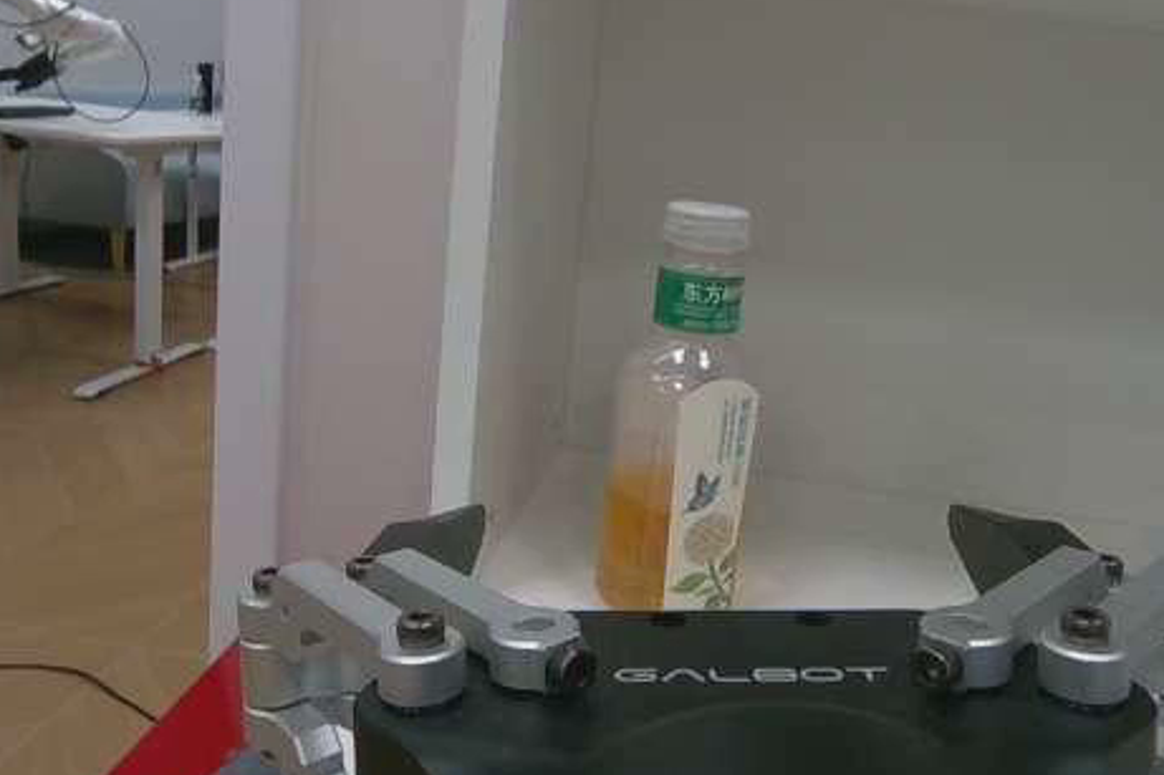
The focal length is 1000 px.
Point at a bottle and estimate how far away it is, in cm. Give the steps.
Position in the image: (682, 397)
Edge pixels: (618, 401), (756, 415)
Span in pixels = √((756 − 618)² + (415 − 401)²) = 139 px
Real span ≈ 6.5 cm
Distance from the camera = focal length × real span ÷ span in pixels = 1000 × 6.5 ÷ 139 = 46.8 cm
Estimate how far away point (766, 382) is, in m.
0.684
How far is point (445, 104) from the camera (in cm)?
68.5
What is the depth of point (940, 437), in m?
0.680
